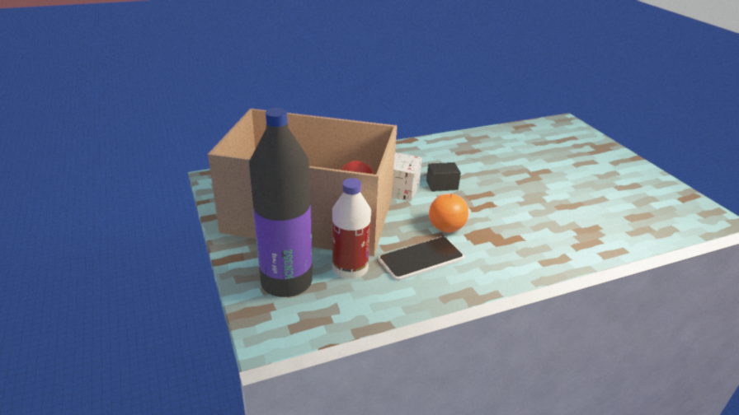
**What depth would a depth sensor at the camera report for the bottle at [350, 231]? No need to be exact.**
approx. 90 cm

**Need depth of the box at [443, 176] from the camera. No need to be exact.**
approx. 118 cm

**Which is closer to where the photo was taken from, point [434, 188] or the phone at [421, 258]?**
the phone at [421, 258]

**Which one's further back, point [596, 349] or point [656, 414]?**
point [656, 414]

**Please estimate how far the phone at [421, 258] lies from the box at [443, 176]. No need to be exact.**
approx. 25 cm

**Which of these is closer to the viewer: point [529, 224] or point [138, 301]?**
point [529, 224]

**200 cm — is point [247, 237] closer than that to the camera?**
yes

